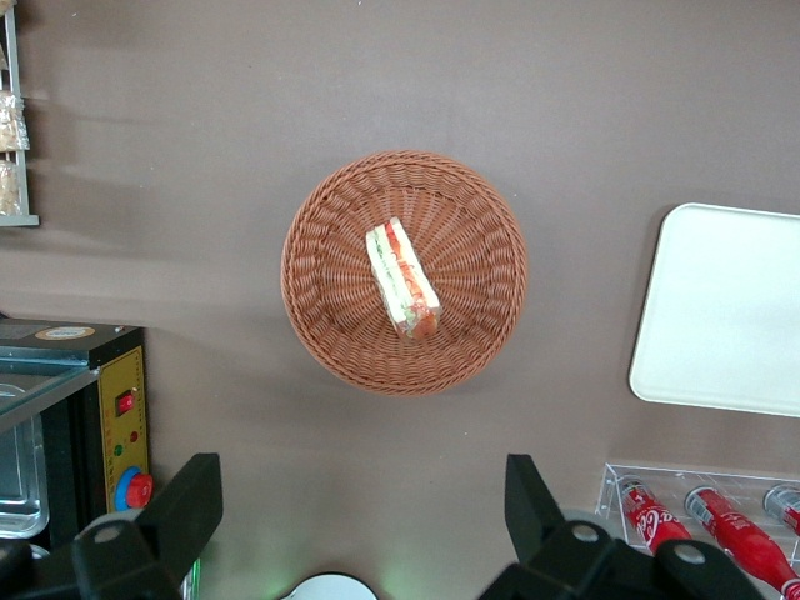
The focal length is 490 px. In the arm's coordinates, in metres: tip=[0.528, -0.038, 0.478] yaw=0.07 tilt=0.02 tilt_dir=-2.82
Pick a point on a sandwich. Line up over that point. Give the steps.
Sandwich: at (400, 276)
Going straight down, the gripper lands at: (396, 296)
Offset right in the image ~ 0.003 m
Offset up in the image ~ 0.021 m
Image right, in the arm's axes = (cos(yaw), sin(yaw)) = (cos(0.07), sin(0.07)) = (0.998, 0.070)
Image up, in the arm's axes = (-sin(yaw), cos(yaw)) = (-0.070, 0.998)
Move = offset right * image right + offset up * image up = 0.003 * (0.998, 0.070) + 0.021 * (-0.070, 0.998) = (0.002, 0.021) m
New position = tip + move = (0.528, -0.038) + (0.002, 0.021) = (0.530, -0.017) m
Distance to move = sqrt(0.002**2 + 0.021**2) = 0.021 m
Already lined up (within 0.02 m)? 0.021 >= 0.02, so no
